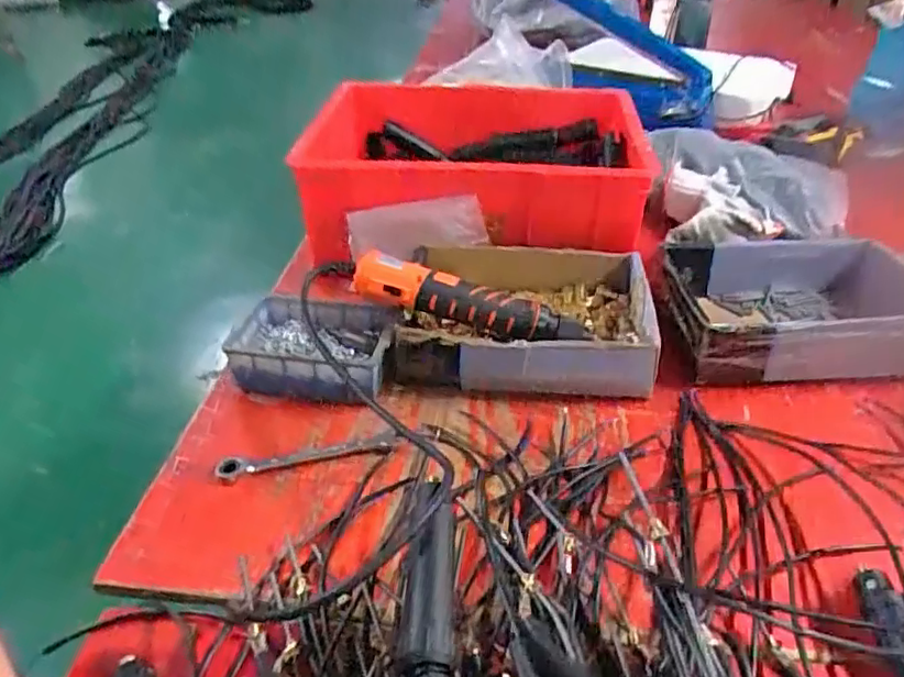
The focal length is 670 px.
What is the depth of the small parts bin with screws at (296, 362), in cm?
64.6
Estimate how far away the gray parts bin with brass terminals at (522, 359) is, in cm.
67.6
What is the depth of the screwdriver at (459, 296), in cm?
64.2
